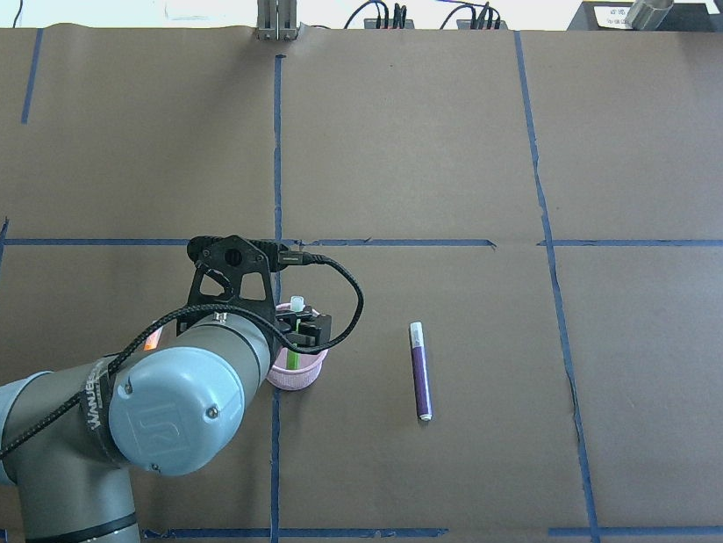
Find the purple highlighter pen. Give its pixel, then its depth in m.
(417, 329), 0.852 m
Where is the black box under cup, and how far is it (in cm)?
(684, 16), 110.5 cm
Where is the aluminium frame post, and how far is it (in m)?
(276, 20), 0.992 m
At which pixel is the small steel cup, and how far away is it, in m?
(644, 15), 1.075 m
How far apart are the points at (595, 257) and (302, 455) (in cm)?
51.4
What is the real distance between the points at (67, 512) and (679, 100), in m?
1.079
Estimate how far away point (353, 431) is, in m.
0.800
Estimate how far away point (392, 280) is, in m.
0.882
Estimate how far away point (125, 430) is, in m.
0.379
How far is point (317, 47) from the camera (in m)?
1.023
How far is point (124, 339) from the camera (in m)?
0.845
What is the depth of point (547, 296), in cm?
86.8
